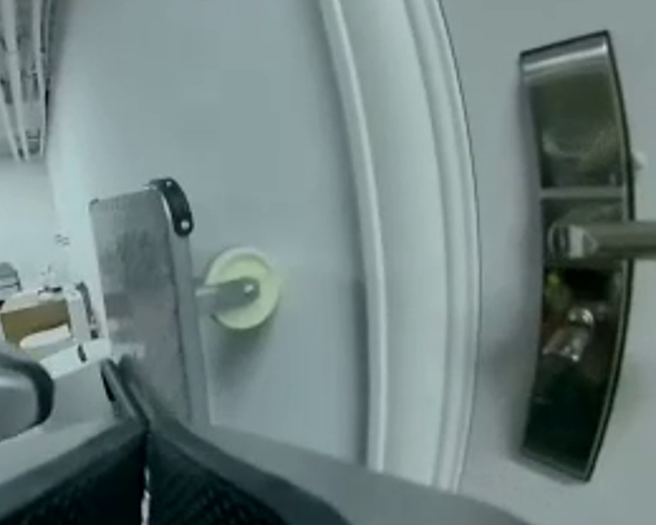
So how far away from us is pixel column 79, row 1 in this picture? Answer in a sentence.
It's 115.9 cm away.
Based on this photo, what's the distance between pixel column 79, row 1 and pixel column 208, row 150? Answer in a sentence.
It comes to 126.9 cm.
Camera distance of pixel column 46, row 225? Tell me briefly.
About 300.4 cm from the camera.
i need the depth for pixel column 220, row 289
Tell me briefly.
Roughly 50.6 cm.
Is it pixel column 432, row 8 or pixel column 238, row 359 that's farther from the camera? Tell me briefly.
Farther: pixel column 238, row 359
